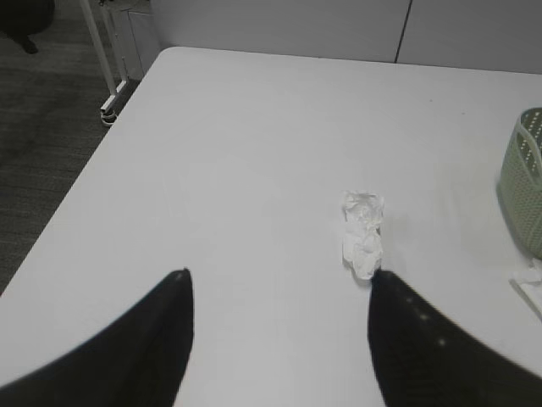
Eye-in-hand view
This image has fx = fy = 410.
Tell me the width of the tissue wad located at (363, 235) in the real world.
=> Roughly 1.5in
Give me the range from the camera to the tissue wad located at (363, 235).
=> Roughly 16.7in
